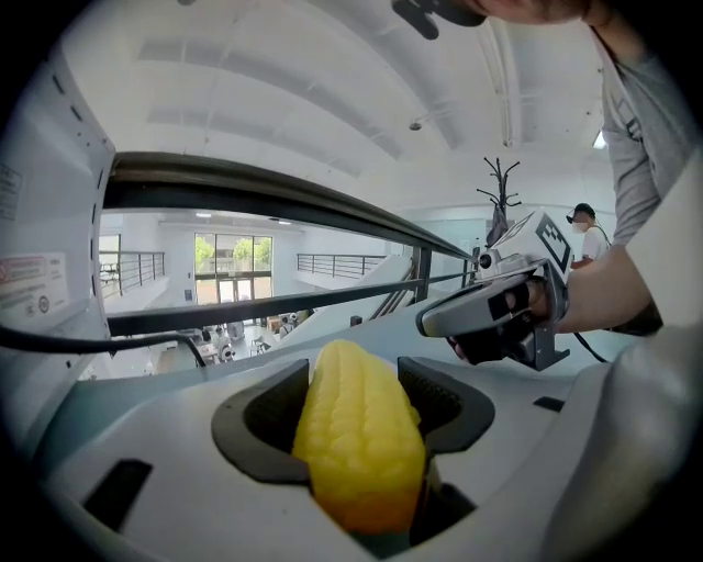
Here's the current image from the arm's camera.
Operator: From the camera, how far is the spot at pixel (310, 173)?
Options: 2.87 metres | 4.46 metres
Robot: 4.46 metres
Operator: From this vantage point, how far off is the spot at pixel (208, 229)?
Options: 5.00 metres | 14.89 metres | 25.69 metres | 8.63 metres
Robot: 5.00 metres
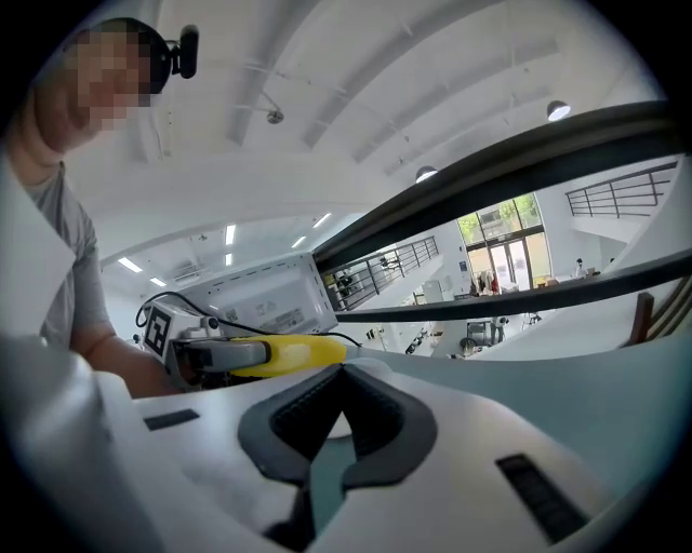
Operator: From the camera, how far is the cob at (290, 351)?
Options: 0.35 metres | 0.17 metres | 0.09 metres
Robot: 0.17 metres
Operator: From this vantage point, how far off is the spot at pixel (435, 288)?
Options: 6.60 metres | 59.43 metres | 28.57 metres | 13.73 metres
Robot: 6.60 metres
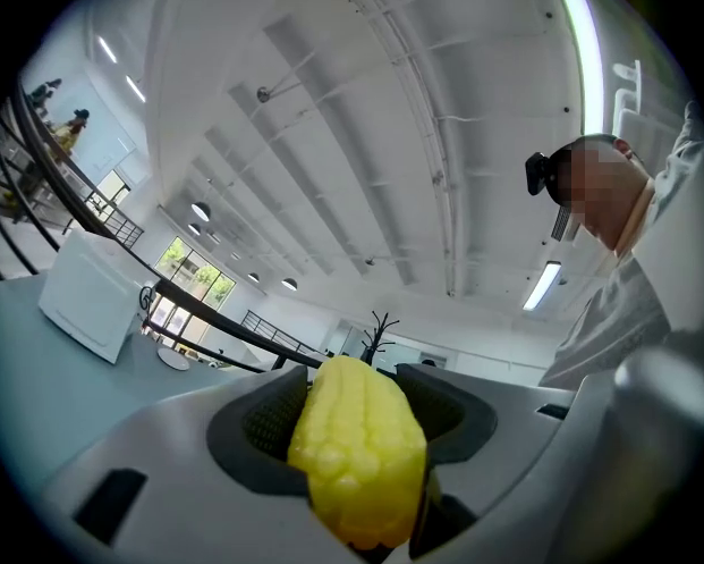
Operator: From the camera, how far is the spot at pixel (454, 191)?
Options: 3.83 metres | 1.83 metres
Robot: 1.83 metres
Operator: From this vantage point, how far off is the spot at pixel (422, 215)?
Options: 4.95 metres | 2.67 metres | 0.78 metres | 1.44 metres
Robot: 2.67 metres
